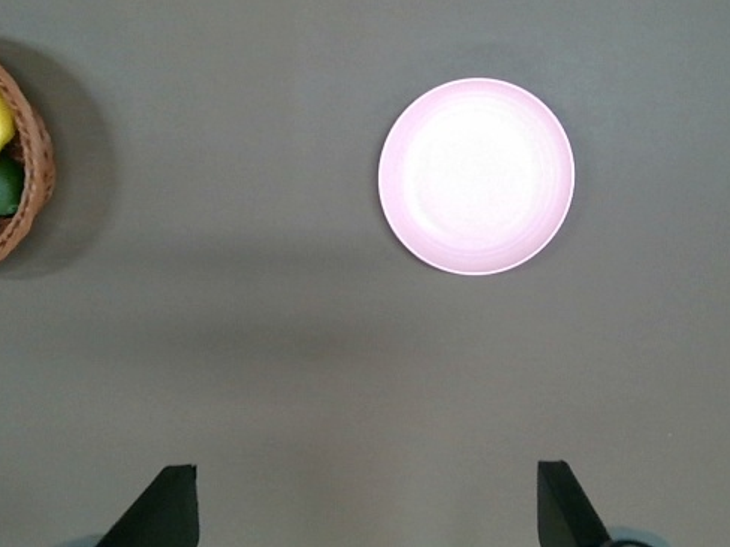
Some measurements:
Does pixel <53, 538> lie farther from the camera than pixel <482, 183>? Return a boolean. true
Would you say pixel <157, 102> sits under 100cm away from the camera? Return a boolean. true
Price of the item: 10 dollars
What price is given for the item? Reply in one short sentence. The item's price is 10 dollars.
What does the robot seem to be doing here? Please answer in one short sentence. It seems to be hovering with open jaws over a tabletop, perhaps about to pick up or place something, though the exact task isn't clear.
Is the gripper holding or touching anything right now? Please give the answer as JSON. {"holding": null, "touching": null}
How far from the camera would you say the pink plate near <474, 175> is? Tell me briefly. Approximately 59.3cm.
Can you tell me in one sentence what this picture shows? A view from above of a grey surface with a round pale pink plate, part of a woven basket holding yellow and green items at the left edge, and two dark gripper fingers at the bottom.
